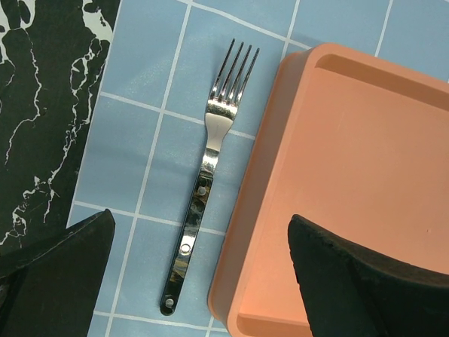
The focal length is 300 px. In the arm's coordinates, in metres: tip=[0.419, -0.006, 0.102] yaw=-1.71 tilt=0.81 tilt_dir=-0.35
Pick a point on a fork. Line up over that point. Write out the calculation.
Fork: pixel (224, 101)
Where the gripper would land: (178, 198)
Error right in the image ≈ 0.035 m
Error up in the image ≈ 0.074 m
Image right, in the arm's axes = (cos(yaw), sin(yaw)) = (cos(-1.71), sin(-1.71)) = (-0.139, -0.990)
Image up, in the arm's axes = (-sin(yaw), cos(yaw)) = (0.990, -0.139)
Move = error right * image right + error up * image up = 0.035 * (-0.139, -0.990) + 0.074 * (0.990, -0.139) = (0.068, -0.045) m
Target = tip + move = (0.419, -0.006) + (0.068, -0.045) = (0.487, -0.051) m
Length of the move = sqrt(0.068^2 + (-0.045)^2) = 0.082 m
Already lined up (within 0.02 m)? 0.082 >= 0.02, so no
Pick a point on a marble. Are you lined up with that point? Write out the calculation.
Marble: pixel (38, 52)
Where the gripper would land: (178, 198)
Error right in the image ≈ -0.097 m
Error up in the image ≈ 0.103 m
Image right, in the arm's axes = (cos(yaw), sin(yaw)) = (cos(-1.71), sin(-1.71)) = (-0.139, -0.990)
Image up, in the arm's axes = (-sin(yaw), cos(yaw)) = (0.990, -0.139)
Move = error right * image right + error up * image up = -0.097 * (-0.139, -0.990) + 0.103 * (0.990, -0.139) = (0.115, 0.082) m
Target = tip + move = (0.419, -0.006) + (0.115, 0.082) = (0.534, 0.076) m
Length of the move = sqrt(0.115^2 + 0.082^2) = 0.141 m
Lined up (within 0.02 m)? 0.141 >= 0.02, so no
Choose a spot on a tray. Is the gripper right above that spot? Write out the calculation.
Tray: pixel (351, 154)
Where the gripper would land: (178, 198)
Error right in the image ≈ 0.140 m
Error up in the image ≈ 0.035 m
Image right, in the arm's axes = (cos(yaw), sin(yaw)) = (cos(-1.71), sin(-1.71)) = (-0.139, -0.990)
Image up, in the arm's axes = (-sin(yaw), cos(yaw)) = (0.990, -0.139)
Move = error right * image right + error up * image up = 0.140 * (-0.139, -0.990) + 0.035 * (0.990, -0.139) = (0.015, -0.143) m
Target = tip + move = (0.419, -0.006) + (0.015, -0.143) = (0.434, -0.149) m
Length of the move = sqrt(0.015^2 + (-0.143)^2) = 0.144 m
Lined up (within 0.02 m)? 0.144 >= 0.02, so no
